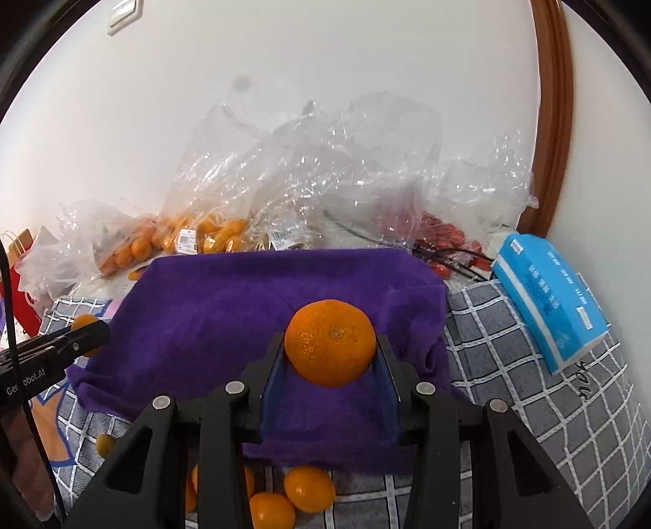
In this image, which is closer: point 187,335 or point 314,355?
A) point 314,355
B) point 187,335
A

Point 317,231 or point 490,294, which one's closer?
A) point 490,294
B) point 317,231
A

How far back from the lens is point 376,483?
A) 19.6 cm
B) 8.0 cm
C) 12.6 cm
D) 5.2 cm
C

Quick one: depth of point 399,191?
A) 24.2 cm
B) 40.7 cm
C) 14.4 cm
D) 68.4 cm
A

